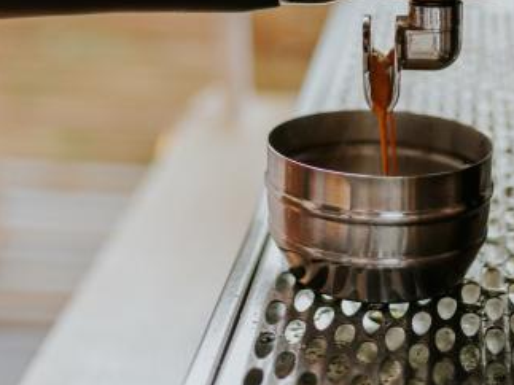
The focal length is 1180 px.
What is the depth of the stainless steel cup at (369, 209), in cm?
55.8
